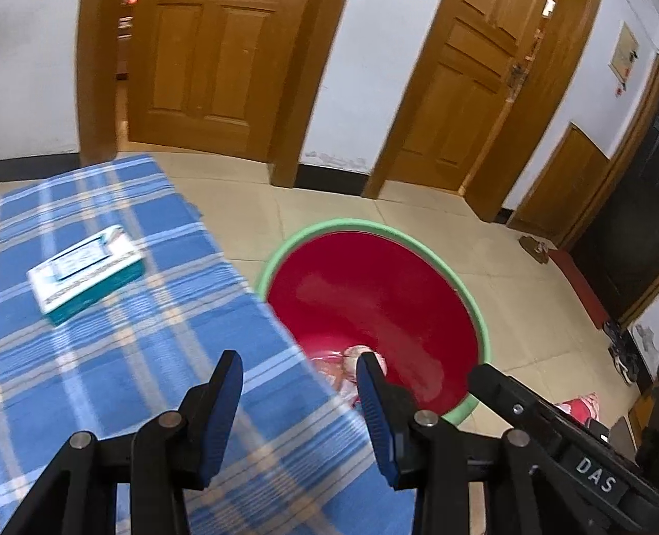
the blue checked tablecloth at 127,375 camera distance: 0.16 m
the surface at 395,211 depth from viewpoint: 1.55 m
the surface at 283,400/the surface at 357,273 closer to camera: The surface at 283,400
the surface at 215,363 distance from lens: 0.19 m
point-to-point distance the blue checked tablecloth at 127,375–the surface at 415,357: 0.37 m
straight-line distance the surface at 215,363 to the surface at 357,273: 0.25 m
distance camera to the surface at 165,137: 1.34 m
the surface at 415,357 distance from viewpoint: 0.42 m
